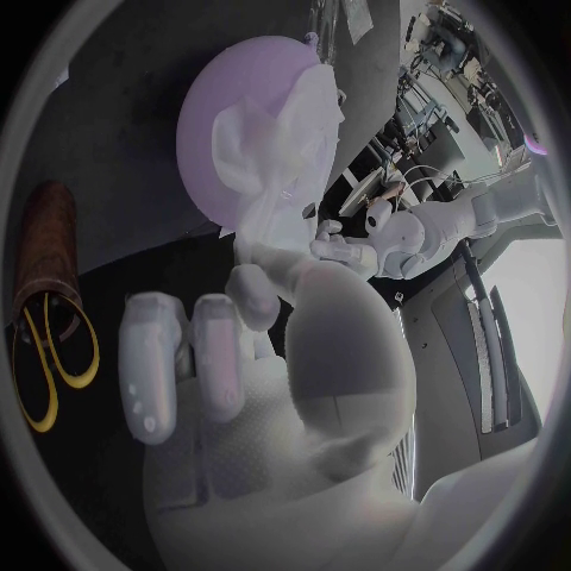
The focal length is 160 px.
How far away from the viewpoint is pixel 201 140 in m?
0.094

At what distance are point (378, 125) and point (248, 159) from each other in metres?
0.675

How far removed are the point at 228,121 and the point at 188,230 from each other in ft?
0.868

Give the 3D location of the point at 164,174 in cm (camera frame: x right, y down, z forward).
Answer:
(-16.9, -12.8, 17.3)

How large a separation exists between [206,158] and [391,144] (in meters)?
0.879

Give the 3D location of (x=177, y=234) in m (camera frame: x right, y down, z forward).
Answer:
(-0.210, -0.081, 0.279)

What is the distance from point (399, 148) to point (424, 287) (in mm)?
2310

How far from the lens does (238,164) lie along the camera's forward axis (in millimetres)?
102

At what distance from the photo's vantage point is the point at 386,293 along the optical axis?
2.337 metres

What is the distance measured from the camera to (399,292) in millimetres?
2229

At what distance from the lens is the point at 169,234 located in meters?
0.262

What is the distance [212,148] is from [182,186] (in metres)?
0.174

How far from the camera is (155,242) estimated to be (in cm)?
24.5

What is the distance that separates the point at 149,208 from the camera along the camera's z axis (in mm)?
191

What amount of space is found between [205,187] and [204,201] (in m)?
0.018

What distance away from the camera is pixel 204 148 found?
0.097 metres

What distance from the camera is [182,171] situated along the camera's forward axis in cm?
12.4

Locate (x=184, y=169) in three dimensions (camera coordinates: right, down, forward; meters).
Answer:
(-0.091, -0.087, 0.120)
